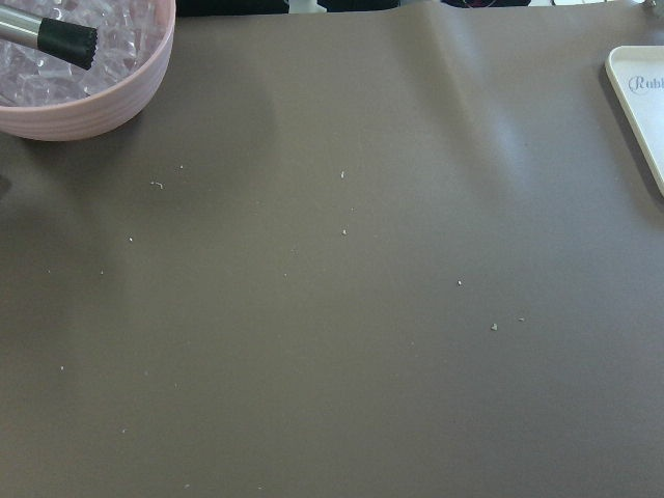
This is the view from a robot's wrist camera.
So how far away from us is pixel (438, 64) in this picture? 20.9 inches.
Tell me the distance between the camera and pixel (348, 361). 15.5 inches.
farther from camera: pixel (364, 421) than pixel (408, 139)? No.
Depth to pixel (346, 182), please. 18.0 inches.
How far does pixel (12, 284) lie from the point of view of this shot? 14.7 inches.
